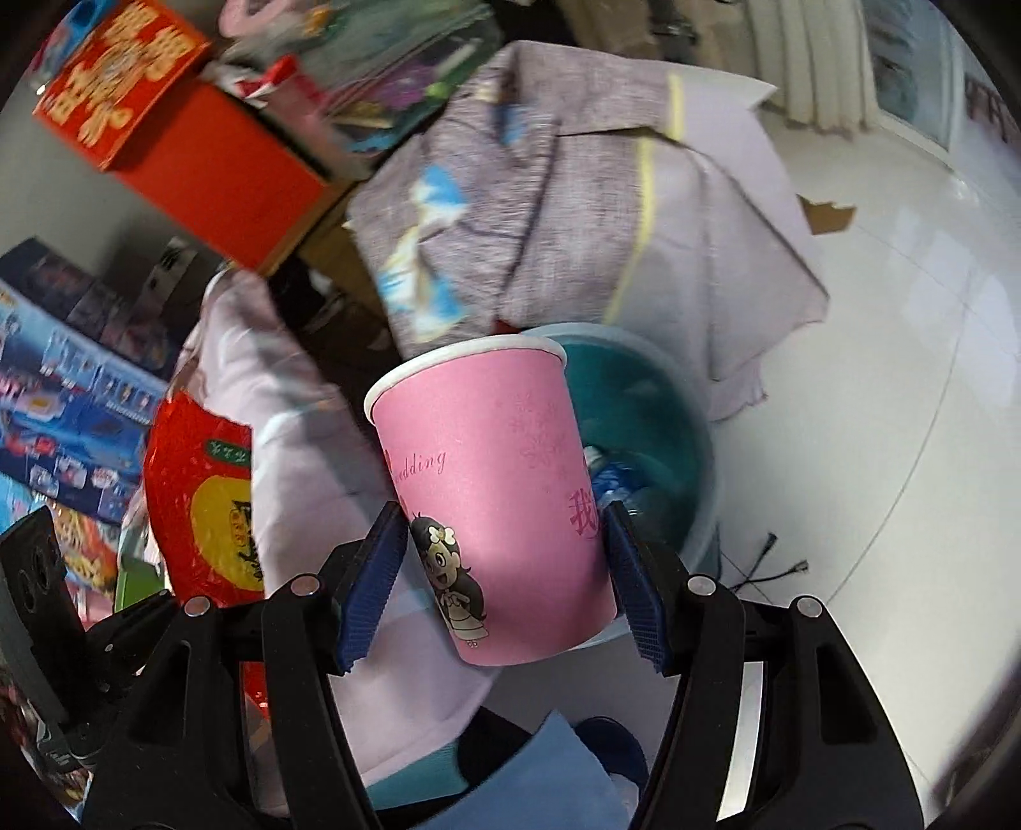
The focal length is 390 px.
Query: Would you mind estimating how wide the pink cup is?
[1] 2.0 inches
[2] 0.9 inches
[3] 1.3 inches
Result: [1]
